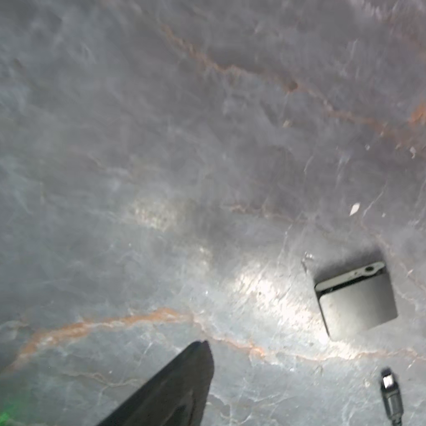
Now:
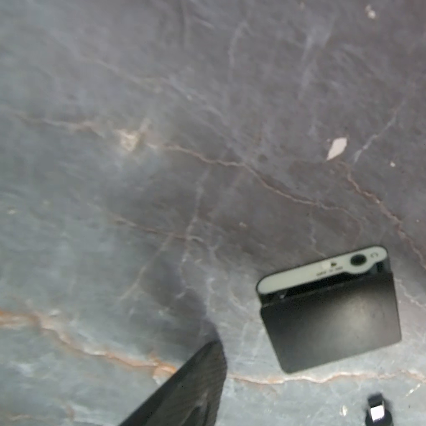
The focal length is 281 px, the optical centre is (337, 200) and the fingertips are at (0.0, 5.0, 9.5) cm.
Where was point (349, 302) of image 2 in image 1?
[365, 296]
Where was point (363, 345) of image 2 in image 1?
[375, 323]
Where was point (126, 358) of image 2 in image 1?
[235, 342]
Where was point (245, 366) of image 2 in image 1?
[303, 347]
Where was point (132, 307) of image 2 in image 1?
[243, 307]
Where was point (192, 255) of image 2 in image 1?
[279, 272]
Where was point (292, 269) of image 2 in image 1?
[333, 277]
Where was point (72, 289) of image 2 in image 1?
[214, 297]
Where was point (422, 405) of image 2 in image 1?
[418, 378]
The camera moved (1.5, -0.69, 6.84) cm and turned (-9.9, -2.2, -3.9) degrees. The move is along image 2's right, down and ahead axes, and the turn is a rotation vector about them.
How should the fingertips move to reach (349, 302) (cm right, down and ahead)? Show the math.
In image 1: (365, 296)
Lens distortion: small
Without the rotation = (365, 296) rotated by (9.9, 2.2, 3.9) degrees = (370, 247)
Parallax in y = 247 - 302 = -55 px
Pixels from centre = 247 - 200 = 47 px
Depth = (focal length * move down - pixels from centre * move ahead) / parallax = (281 * (-0.69) - 47 * 6.84) / (-55) = (-193.89 - 321.48) / (-55) = -515.37 / (-55) = 9.4 cm
Right of the camera ~ 0.4 cm
Down from the camera ~ 3.2 cm
From the fingertips = (right, down, depth) - fingertips = (0.4, 3.2, 9.4) - (0.0, 5.0, 9.5) = (0.4, -1.8, -0.1) cm
Between the fingers? maybe
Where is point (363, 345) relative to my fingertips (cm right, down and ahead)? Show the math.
In image 1: (375, 323)
Lens distortion: small
Without the rotation = (375, 323) rotated by (9.9, 2.2, 3.9) degrees = (377, 272)
Parallax in y = 272 - 345 = -73 px
Pixels from centre = 272 - 200 = 72 px
Depth = (focal length * move down - pixels from centre * move ahead) / parallax = (281 * (-0.69) - 72 * 6.84) / (-73) = (-193.89 - 492.48) / (-73) = -686.37 / (-73) = 9.4 cm
Right of the camera ~ 0.9 cm
Down from the camera ~ 4.6 cm
From the fingertips = (right, down, depth) - fingertips = (0.9, 4.6, 9.4) - (0.0, 5.0, 9.5) = (0.9, -0.4, -0.1) cm
Between the fingers? yes
